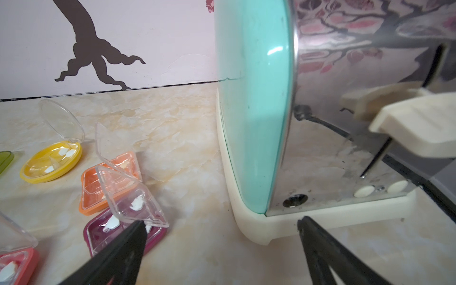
> If the left side of the image is trimmed away right up to the gripper, is the orange pillbox located at (93, 192) removed?
yes
> Suppose the gripper picks items starting from the bottom of the frame and working up. Which of the maroon pillbox located at (98, 235) or the orange pillbox located at (93, 192) does it pick first?
the maroon pillbox
